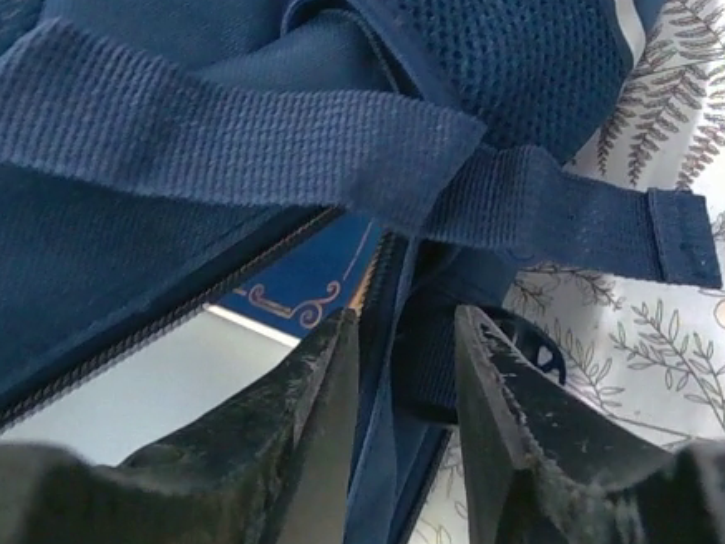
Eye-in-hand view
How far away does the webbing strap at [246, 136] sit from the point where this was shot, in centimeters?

The depth is 12.5 cm.

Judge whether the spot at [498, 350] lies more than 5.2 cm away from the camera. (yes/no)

yes

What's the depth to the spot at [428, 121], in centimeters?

I'd estimate 13.1 cm.

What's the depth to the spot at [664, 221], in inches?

Maybe 6.3 in.

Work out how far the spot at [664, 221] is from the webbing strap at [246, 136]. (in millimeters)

96 mm

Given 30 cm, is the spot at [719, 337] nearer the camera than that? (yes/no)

yes

